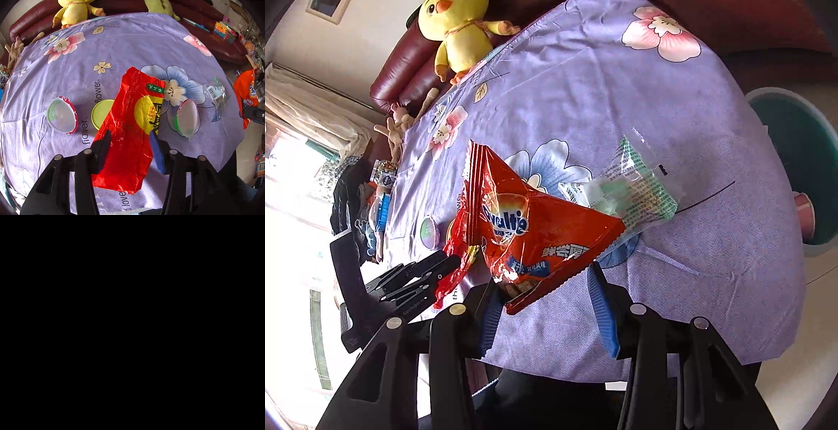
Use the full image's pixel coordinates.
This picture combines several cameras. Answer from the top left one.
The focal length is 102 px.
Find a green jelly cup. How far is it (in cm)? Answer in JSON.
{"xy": [188, 120], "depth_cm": 14.9}
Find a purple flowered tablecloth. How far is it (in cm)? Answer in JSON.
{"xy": [132, 49], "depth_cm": 24.1}
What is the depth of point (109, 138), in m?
0.102
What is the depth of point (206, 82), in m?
0.205
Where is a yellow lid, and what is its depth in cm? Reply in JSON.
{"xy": [102, 114], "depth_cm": 15.7}
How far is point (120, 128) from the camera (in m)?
0.122
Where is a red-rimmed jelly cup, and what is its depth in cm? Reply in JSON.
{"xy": [62, 115], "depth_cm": 14.5}
